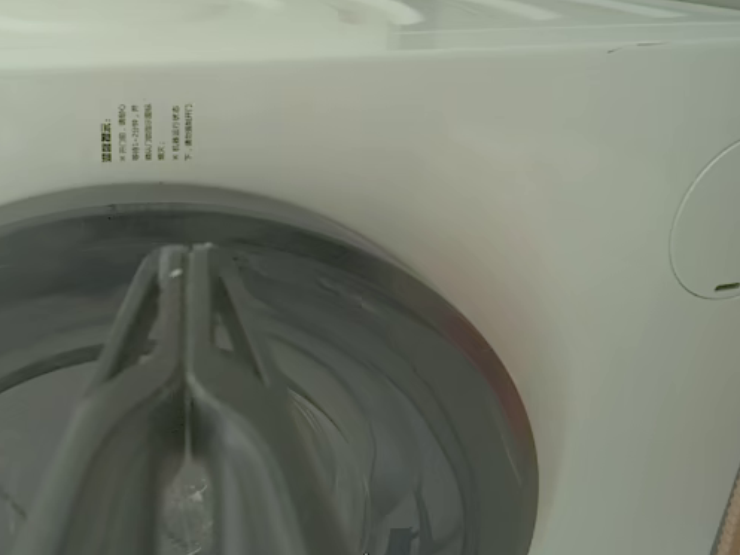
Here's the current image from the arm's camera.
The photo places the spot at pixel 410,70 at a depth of 39 cm.
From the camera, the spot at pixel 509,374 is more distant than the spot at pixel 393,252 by 7 cm.
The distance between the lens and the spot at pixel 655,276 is 49 cm.
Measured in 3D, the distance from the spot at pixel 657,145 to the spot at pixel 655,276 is 9 cm.
